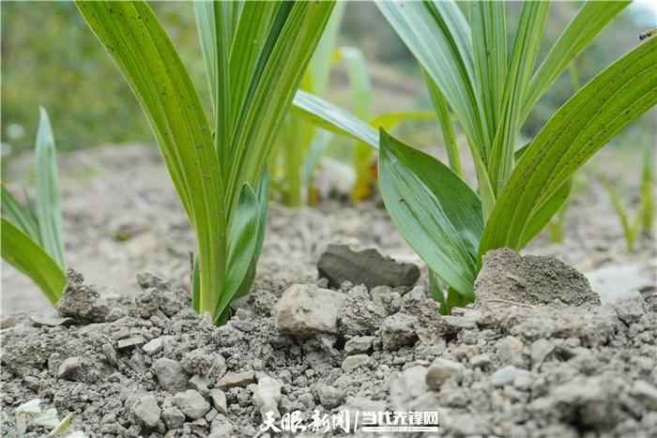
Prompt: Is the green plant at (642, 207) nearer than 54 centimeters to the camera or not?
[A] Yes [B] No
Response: B

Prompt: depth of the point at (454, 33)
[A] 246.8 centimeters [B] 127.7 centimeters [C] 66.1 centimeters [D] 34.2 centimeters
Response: C

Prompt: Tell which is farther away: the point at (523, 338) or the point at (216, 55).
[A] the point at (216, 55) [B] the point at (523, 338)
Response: A

